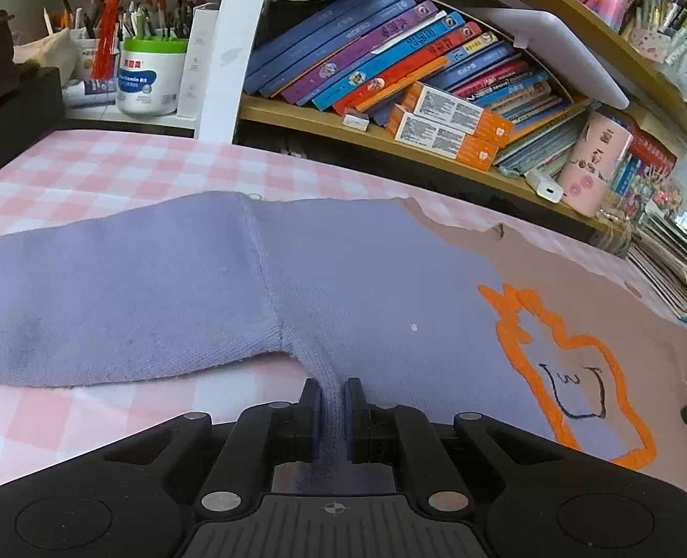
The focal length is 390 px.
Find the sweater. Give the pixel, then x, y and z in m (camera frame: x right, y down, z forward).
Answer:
(366, 289), at (0.014, 0.006, 0.226)

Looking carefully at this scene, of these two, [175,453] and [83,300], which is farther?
[83,300]

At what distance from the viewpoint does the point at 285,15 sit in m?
0.403

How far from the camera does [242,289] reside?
0.192 m

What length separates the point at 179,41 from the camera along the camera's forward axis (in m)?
0.375

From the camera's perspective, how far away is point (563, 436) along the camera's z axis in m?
0.172

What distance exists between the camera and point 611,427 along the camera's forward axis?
186 millimetres

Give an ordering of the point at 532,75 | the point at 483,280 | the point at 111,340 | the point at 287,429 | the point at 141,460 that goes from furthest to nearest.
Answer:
1. the point at 532,75
2. the point at 483,280
3. the point at 111,340
4. the point at 287,429
5. the point at 141,460

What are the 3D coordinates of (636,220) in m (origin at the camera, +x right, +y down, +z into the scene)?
(0.573, -0.121, 0.594)

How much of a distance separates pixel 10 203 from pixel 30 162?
0.083m

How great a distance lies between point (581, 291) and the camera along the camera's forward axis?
1.110ft

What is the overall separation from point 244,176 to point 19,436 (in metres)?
0.284

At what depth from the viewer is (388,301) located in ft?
0.732

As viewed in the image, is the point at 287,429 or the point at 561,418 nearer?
the point at 287,429

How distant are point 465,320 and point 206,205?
183 millimetres

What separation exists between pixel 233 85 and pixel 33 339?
32.2 centimetres

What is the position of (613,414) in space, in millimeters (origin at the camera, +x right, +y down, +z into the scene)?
(182, 89, 203)

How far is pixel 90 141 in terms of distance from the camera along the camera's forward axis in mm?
322
